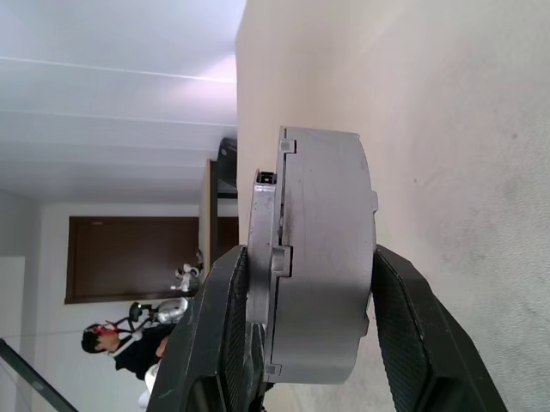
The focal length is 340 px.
The distance of the spot at x=528, y=336 from the lid @ x=263, y=248 is about 10.4 cm.
The lid @ x=263, y=248 is at a depth of 9.8 cm.
A string stretched from the spot at x=235, y=335 to the spot at x=365, y=166 would measure 5.8 cm.
